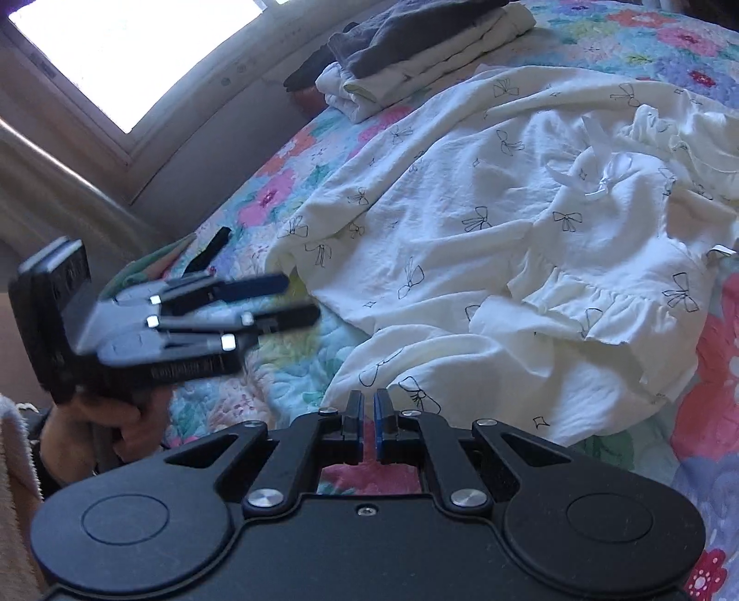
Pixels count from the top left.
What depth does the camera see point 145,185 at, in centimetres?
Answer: 92.4
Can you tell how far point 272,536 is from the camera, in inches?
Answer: 1.9
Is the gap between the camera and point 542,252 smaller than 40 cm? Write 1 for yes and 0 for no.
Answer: 1
